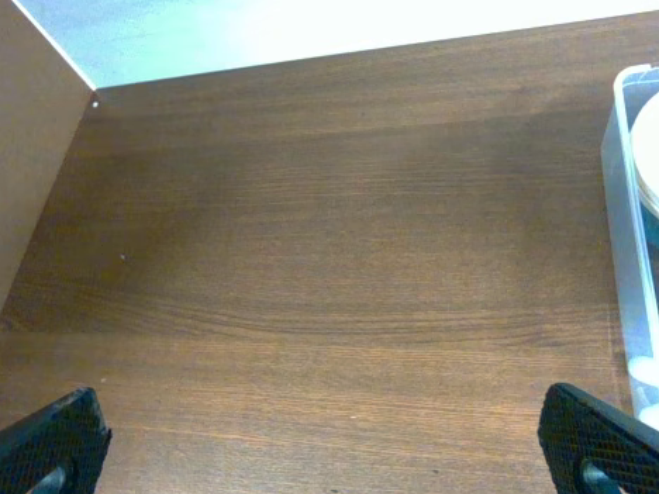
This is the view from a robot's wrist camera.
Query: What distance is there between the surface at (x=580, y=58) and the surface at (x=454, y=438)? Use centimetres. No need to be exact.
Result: 47 cm
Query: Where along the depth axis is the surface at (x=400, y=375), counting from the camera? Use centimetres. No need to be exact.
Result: 44 cm
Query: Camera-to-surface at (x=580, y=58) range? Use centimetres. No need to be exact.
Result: 55 cm
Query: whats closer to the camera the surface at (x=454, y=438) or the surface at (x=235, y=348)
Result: the surface at (x=454, y=438)
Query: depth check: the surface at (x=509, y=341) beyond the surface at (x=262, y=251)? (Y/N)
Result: N
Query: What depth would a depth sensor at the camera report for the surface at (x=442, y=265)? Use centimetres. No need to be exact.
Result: 48 cm
